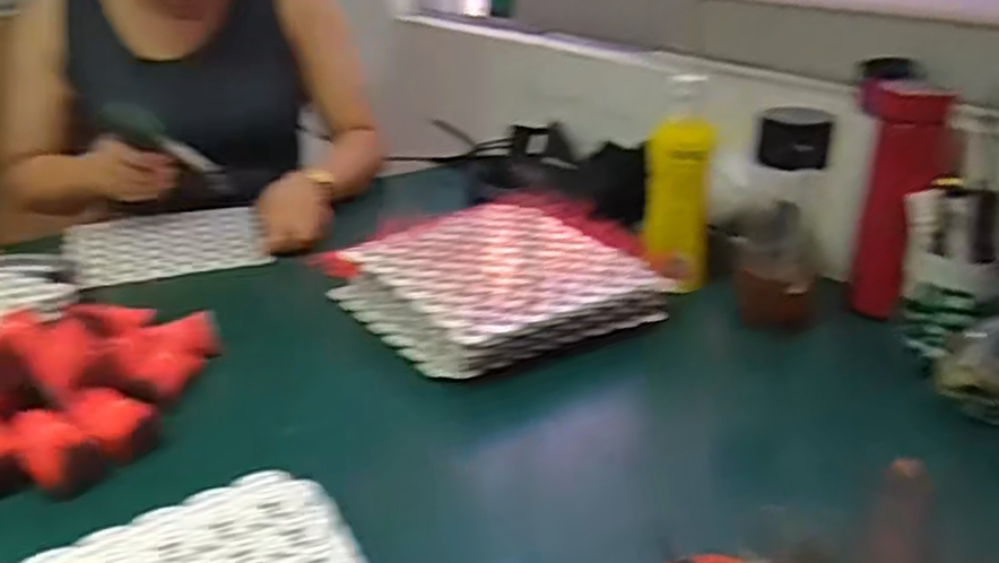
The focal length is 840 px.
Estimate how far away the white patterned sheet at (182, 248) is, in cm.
99.7
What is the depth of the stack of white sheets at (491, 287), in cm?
83.3
